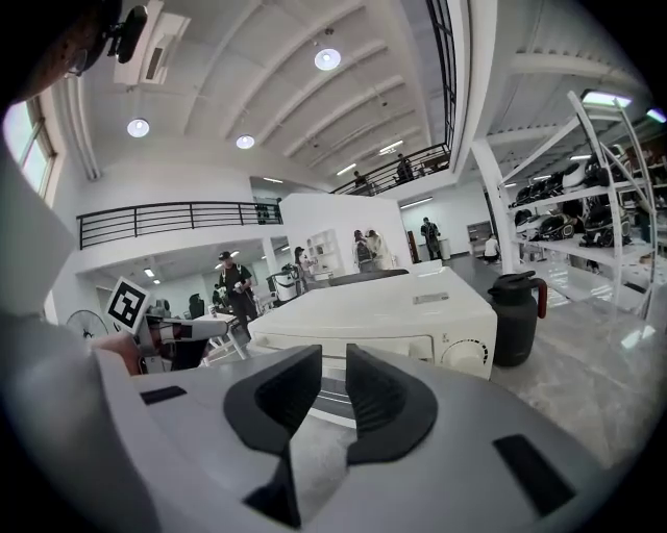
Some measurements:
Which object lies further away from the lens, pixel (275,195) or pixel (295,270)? pixel (275,195)
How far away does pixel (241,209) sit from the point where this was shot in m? 4.51
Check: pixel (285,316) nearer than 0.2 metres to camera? No.
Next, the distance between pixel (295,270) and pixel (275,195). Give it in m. 4.17
